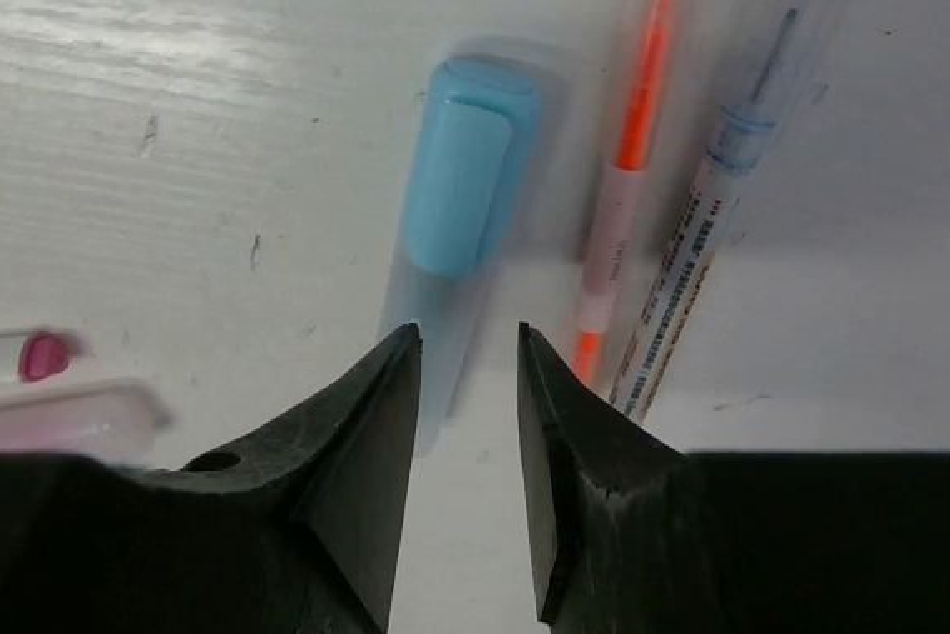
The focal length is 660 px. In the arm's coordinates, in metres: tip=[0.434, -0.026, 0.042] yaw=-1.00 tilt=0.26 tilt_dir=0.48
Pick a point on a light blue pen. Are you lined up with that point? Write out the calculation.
Light blue pen: at (481, 105)
Going straight down, the gripper lands at: (466, 284)
Error right in the image ≈ 0.004 m
Error up in the image ≈ 0.051 m
Image right, in the arm's axes = (cos(yaw), sin(yaw)) = (cos(-1.00), sin(-1.00)) = (0.540, -0.841)
Image up, in the arm's axes = (-sin(yaw), cos(yaw)) = (0.841, 0.540)
Move = error right × image right + error up × image up = 0.004 × (0.540, -0.841) + 0.051 × (0.841, 0.540) = (0.045, 0.024) m
Target = tip + move = (0.434, -0.026) + (0.045, 0.024) = (0.479, -0.002) m
Distance to move = √(0.045² + 0.024²) = 0.051 m
Lined up (within 0.02 m)? 0.051 ≥ 0.02, so no
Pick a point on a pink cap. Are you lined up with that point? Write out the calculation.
Pink cap: at (45, 355)
Going straight down, the gripper lands at: (466, 284)
Error right in the image ≈ -0.115 m
Error up in the image ≈ -0.020 m
Image right, in the arm's axes = (cos(yaw), sin(yaw)) = (cos(-1.00), sin(-1.00)) = (0.540, -0.841)
Image up, in the arm's axes = (-sin(yaw), cos(yaw)) = (0.841, 0.540)
Move = error right × image right + error up × image up = -0.115 × (0.540, -0.841) + (-0.020) × (0.841, 0.540) = (-0.079, 0.086) m
Target = tip + move = (0.434, -0.026) + (-0.079, 0.086) = (0.355, 0.060) m
Distance to move = √((-0.079)² + 0.086²) = 0.117 m
Lined up (within 0.02 m)? 0.117 ≥ 0.02, so no
